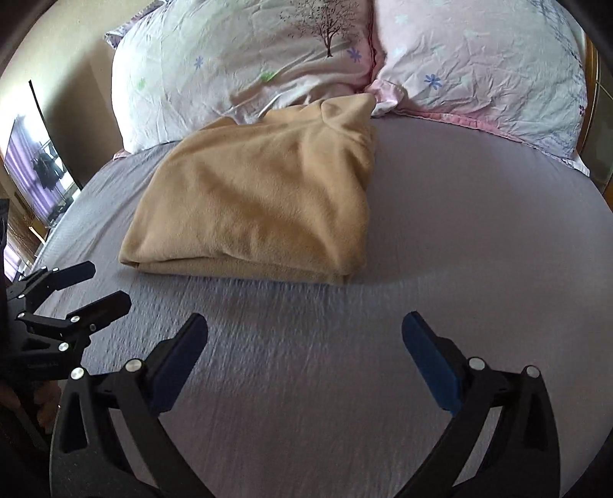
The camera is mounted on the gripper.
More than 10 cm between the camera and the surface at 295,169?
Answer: yes
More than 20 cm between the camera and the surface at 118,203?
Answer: yes
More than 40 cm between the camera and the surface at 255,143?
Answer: no
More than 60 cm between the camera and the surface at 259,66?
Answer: no
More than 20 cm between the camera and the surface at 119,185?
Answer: yes
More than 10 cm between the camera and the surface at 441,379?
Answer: no
